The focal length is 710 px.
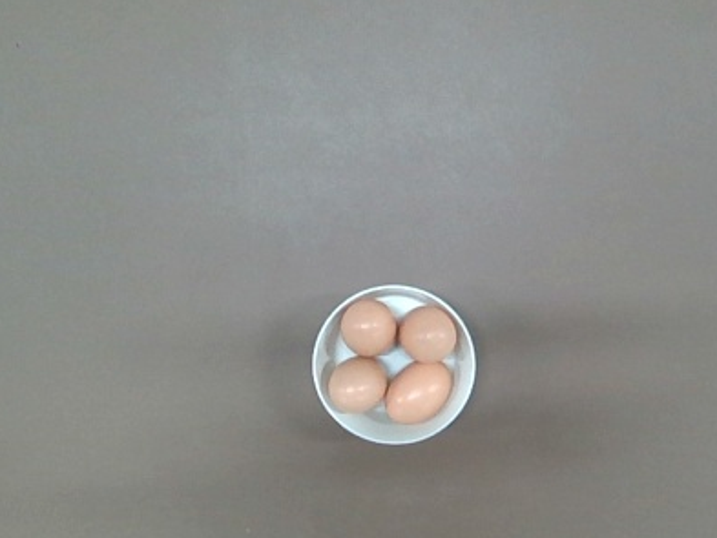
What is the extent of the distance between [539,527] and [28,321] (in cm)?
44.5

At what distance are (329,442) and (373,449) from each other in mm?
36

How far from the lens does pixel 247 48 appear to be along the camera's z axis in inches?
21.56

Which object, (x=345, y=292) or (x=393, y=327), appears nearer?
(x=393, y=327)

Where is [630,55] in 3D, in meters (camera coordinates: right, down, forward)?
(0.206, -0.161, 0.529)

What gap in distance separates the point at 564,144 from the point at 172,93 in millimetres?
301

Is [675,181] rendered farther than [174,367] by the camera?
No

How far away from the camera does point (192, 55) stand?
551 mm

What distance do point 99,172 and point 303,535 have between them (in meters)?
0.332

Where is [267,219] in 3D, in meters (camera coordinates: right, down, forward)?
(-0.070, -0.037, 0.557)

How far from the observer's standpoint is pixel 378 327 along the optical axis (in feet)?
1.661

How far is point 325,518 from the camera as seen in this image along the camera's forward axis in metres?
0.573

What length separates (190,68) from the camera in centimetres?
55.2

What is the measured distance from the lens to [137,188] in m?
0.562

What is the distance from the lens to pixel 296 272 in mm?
558

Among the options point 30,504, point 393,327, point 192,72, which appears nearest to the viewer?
point 393,327

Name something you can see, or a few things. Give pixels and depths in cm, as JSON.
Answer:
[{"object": "bowl", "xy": [460, 400], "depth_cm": 51.4}]

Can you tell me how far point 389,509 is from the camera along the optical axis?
56.9 cm
